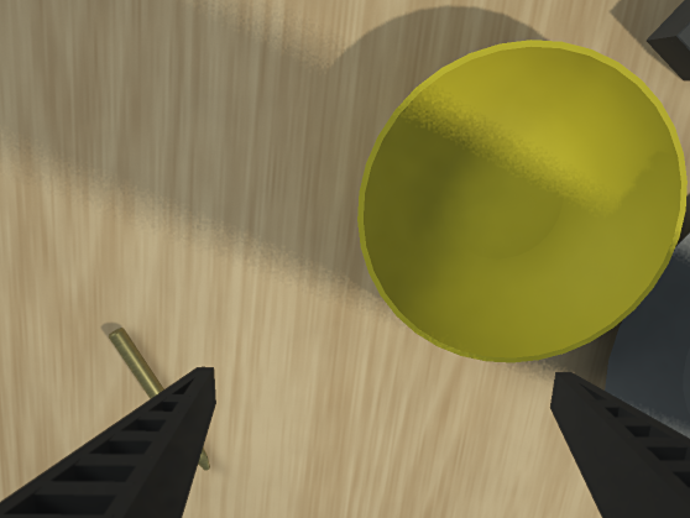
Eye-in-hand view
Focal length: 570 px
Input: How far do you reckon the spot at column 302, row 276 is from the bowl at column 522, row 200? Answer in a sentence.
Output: The straight-line distance between the spot at column 302, row 276 and the bowl at column 522, row 200 is 0.138 meters.
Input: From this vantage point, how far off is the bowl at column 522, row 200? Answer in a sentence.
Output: The distance between the lens and the bowl at column 522, row 200 is 0.331 meters.
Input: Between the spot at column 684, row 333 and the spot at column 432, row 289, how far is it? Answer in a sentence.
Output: The Euclidean distance from the spot at column 432, row 289 to the spot at column 684, row 333 measures 0.162 meters.
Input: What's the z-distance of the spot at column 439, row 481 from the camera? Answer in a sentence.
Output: The distance between the lens and the spot at column 439, row 481 is 0.393 meters.
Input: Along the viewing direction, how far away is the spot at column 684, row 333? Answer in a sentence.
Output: The distance between the camera and the spot at column 684, row 333 comes out to 0.351 meters.
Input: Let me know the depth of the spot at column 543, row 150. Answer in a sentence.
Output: The depth at the spot at column 543, row 150 is 0.323 meters.
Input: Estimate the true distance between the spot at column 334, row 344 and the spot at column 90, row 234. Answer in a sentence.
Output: The straight-line distance between the spot at column 334, row 344 and the spot at column 90, row 234 is 0.162 meters.
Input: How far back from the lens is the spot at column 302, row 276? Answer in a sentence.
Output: The depth at the spot at column 302, row 276 is 0.351 meters.
